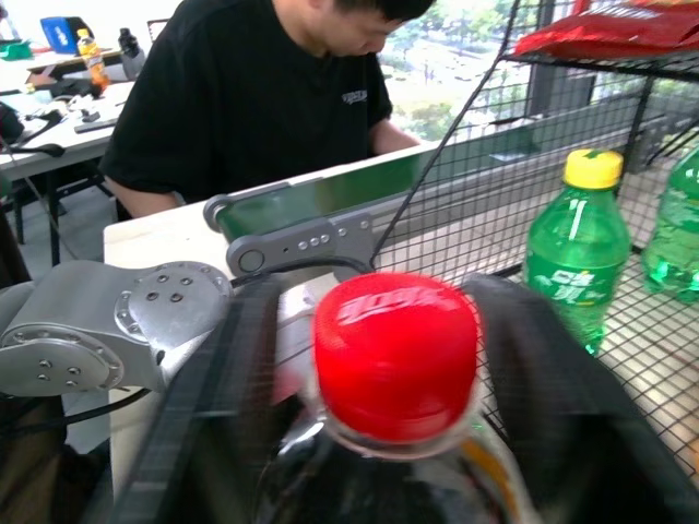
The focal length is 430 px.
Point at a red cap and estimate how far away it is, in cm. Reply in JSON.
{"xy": [395, 350], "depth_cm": 7.0}
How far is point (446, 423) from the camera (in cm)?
7.2
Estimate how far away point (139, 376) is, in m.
0.21
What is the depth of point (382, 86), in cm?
91.2
